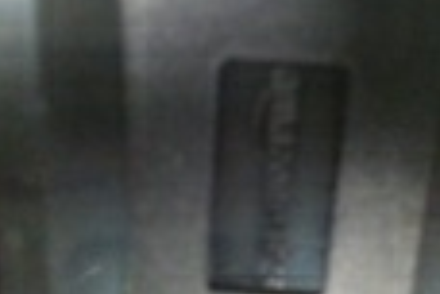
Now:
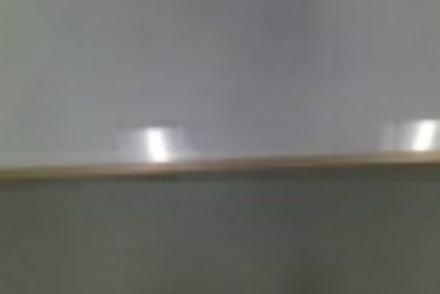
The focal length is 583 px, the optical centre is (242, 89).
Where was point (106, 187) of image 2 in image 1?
out of view
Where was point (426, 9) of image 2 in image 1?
out of view
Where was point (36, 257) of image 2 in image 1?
out of view
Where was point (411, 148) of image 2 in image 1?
out of view
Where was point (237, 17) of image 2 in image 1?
out of view
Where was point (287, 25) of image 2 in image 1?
out of view
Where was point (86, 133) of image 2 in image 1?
out of view
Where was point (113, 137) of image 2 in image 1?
out of view
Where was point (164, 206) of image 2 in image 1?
out of view
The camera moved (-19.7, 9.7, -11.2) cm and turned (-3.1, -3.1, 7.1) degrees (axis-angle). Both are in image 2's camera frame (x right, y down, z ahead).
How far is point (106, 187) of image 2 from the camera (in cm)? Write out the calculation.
In image 1: out of view, so can't triangulate
Depth by eye ≈ 32.2 cm
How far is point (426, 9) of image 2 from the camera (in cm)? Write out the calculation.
In image 1: out of view, so can't triangulate
Depth by eye ≈ 25.9 cm
